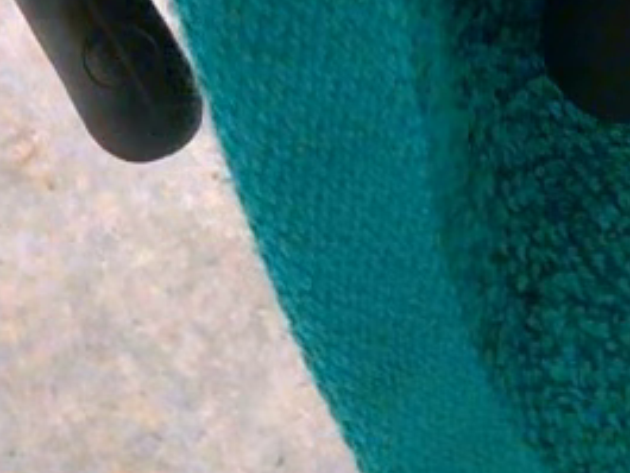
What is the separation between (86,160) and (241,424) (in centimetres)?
23.7

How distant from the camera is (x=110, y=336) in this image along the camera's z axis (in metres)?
0.737

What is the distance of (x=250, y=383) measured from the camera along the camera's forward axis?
29.64 inches

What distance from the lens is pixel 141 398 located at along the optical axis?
74.1cm

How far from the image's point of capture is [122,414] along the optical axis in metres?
0.739

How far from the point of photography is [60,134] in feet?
2.385

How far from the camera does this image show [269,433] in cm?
75.6

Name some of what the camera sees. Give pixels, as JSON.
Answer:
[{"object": "towel", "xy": [583, 350]}]

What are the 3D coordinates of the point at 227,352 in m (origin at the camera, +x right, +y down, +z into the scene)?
(-0.067, 0.089, 0.749)

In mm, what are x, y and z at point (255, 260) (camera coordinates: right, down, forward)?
(-45, 17, 751)

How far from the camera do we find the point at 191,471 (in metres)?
0.748

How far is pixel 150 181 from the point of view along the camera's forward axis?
73.8 cm

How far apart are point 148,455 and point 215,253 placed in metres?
0.160
